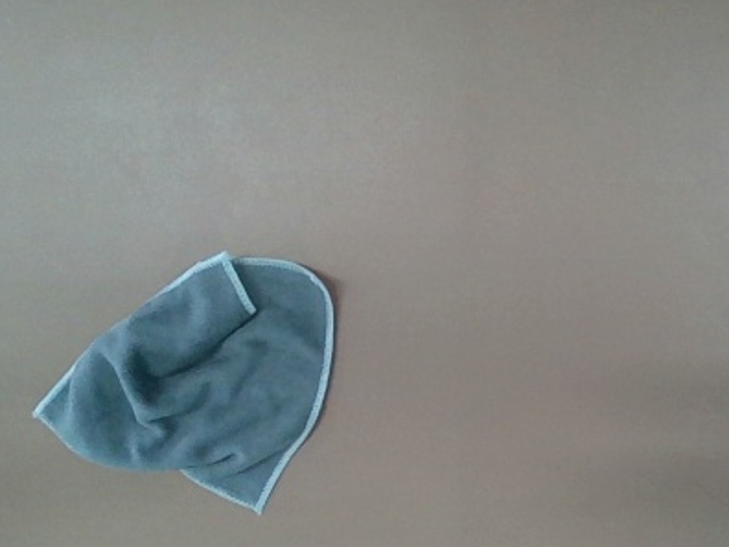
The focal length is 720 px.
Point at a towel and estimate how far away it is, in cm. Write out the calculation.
Pixel: (203, 385)
Edge pixels: (104, 335), (322, 402)
Span in the image = √((322 - 104)² + (402 - 335)²) = 228 px
Physical span ≈ 18.3 cm
Depth = focal length · physical span / span in the image = 720 · 18.3 / 228 = 57.8 cm
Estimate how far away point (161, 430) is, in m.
0.582
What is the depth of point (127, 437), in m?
0.588
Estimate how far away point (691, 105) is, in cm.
54.8
